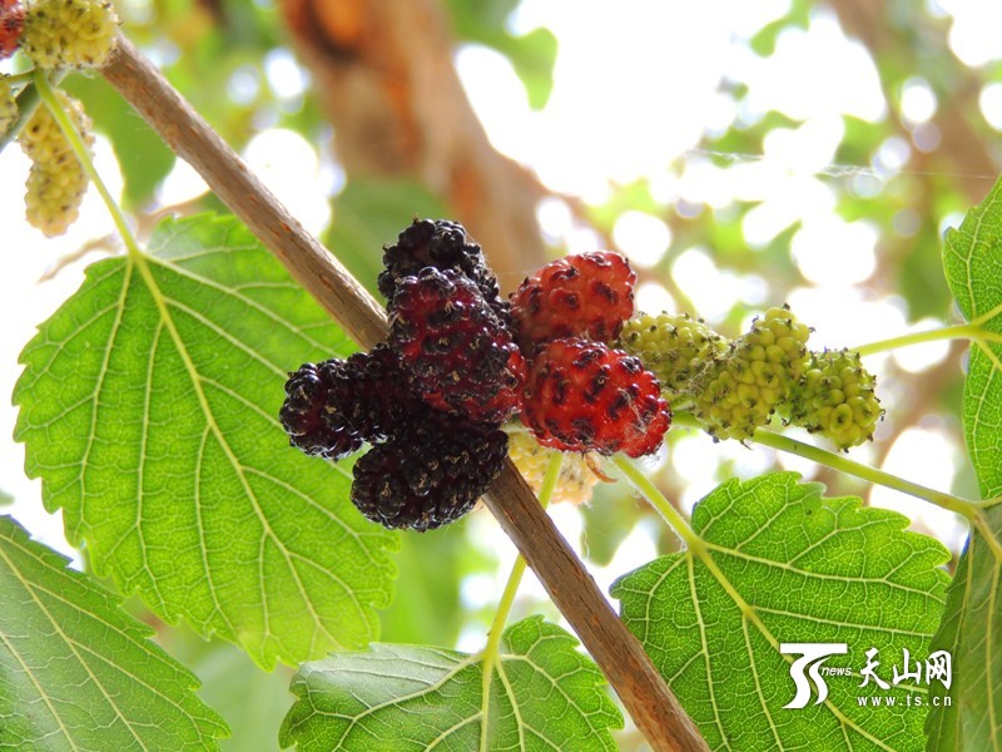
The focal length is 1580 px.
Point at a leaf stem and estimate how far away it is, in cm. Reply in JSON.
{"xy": [84, 158], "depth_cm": 24.1}
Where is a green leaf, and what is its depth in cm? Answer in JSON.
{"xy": [202, 445], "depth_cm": 25.7}
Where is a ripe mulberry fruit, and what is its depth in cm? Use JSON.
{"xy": [351, 404], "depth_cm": 20.6}
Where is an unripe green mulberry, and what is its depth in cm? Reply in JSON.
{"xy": [54, 168], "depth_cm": 25.6}
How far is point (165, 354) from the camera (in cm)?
26.1
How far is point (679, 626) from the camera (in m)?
0.232
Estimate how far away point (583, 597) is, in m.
0.205
